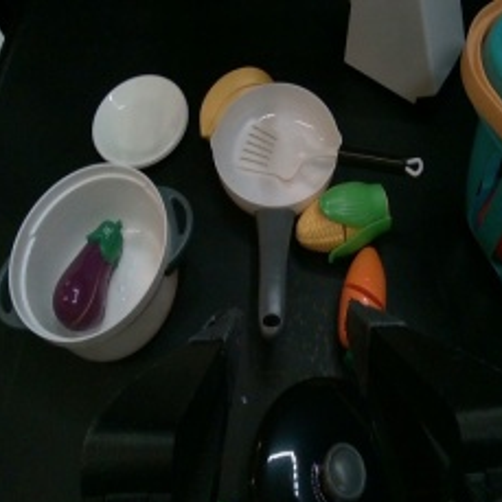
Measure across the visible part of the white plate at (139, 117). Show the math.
Real size ≈ 10.4 cm
Edges: (93, 121), (187, 121)
Apparent size = 187 - 93 = 94 px
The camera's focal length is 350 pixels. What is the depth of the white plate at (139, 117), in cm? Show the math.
Distance from the camera = focal length · real size / apparent size = 350 · 10.4 / 94 = 38.7 cm
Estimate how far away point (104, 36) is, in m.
0.447
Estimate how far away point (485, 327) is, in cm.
28.4
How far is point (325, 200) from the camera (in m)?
0.289
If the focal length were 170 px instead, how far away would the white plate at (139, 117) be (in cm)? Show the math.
Distance from the camera = focal length · real size / apparent size = 170 · 10.4 / 94 = 18.8 cm
